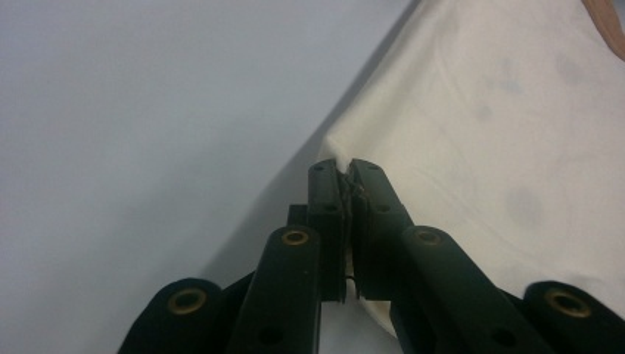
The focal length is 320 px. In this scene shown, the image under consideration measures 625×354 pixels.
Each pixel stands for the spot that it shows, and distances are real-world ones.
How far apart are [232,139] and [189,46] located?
0.069 meters

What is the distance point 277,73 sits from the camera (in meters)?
0.179

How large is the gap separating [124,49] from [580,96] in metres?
0.272

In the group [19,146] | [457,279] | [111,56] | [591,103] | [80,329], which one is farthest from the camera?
[591,103]

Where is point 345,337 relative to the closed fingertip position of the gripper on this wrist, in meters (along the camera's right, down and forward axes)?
(0.003, 0.058, 0.009)

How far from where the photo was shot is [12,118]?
0.150 m

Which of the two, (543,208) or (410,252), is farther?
(543,208)

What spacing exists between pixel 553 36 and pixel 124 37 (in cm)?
27.8

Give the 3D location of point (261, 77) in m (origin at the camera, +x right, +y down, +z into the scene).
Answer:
(-0.028, -0.055, 0.176)

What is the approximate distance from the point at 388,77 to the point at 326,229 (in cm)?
11.9

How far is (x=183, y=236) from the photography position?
133 millimetres

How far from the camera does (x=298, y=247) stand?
7.1 cm

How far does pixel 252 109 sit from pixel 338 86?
5.0 cm

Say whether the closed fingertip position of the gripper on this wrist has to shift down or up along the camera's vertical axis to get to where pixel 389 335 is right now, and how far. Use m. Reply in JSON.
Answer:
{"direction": "down", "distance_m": 0.052}

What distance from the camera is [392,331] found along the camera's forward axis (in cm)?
10.4

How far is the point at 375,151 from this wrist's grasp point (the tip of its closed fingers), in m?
0.052

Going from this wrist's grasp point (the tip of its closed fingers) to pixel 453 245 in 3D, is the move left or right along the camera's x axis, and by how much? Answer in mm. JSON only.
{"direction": "right", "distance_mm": 21}

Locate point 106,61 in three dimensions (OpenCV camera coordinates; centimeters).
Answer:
(-11.1, -6.2, 17.1)

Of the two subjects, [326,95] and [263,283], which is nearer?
[263,283]

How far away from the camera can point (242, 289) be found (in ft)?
0.227

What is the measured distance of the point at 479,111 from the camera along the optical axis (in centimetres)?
18.2

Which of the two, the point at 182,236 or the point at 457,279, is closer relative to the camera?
the point at 457,279

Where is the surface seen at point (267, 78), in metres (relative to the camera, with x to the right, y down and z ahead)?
(-0.025, -0.054, 0.176)

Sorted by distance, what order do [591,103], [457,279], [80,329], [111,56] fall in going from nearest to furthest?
[457,279] → [80,329] → [111,56] → [591,103]

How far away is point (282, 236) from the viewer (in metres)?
0.075

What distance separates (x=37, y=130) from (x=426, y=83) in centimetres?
19.9

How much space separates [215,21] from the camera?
0.632ft
